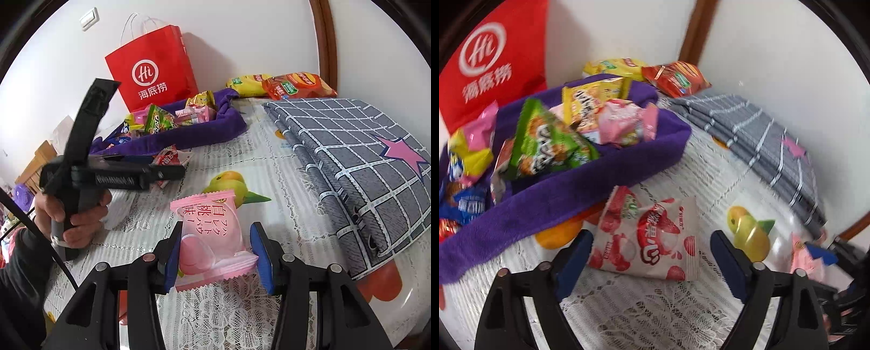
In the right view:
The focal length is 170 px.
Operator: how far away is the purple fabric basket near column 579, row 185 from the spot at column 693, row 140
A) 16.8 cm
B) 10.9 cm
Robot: A
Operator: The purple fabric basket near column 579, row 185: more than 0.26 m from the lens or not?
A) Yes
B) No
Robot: B
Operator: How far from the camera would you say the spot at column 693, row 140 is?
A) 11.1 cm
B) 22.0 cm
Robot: B
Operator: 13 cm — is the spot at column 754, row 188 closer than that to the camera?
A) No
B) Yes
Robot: A
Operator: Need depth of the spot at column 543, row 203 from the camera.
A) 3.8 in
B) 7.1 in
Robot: A
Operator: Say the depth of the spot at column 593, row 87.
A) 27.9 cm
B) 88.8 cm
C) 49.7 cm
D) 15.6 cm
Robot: D
